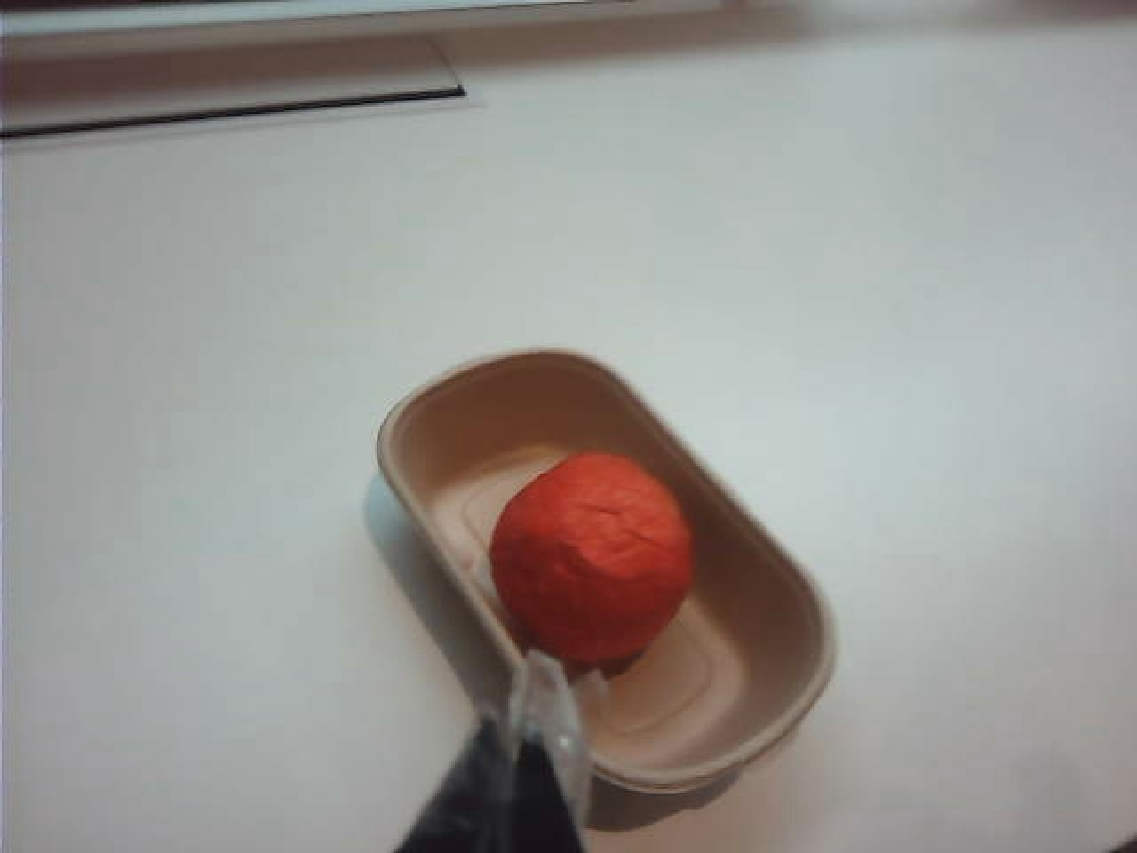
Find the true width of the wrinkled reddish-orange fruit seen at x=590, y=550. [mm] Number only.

70

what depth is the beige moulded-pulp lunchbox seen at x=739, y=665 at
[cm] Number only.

31.1

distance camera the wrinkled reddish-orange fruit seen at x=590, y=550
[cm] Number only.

27.0

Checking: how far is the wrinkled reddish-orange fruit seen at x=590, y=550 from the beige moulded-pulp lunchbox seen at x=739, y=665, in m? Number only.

0.087

